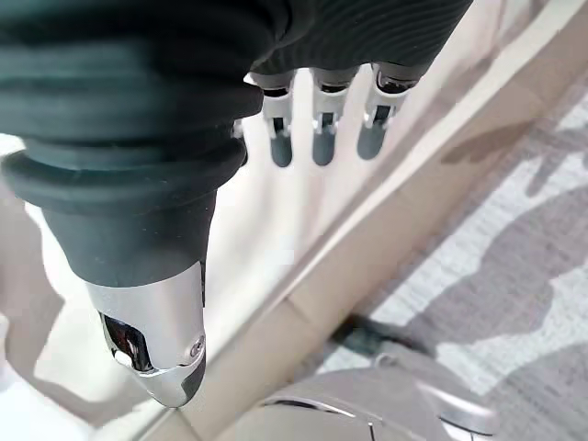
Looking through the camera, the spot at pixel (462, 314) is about 57.1 cm away.
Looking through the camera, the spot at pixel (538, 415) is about 52.3 cm away.
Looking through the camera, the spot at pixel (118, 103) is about 4.2 cm away.
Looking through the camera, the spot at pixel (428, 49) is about 7.9 cm away.
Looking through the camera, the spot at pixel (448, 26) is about 7.1 cm away.
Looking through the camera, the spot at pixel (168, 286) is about 6.6 cm away.
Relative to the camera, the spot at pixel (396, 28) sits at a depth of 6.7 cm.
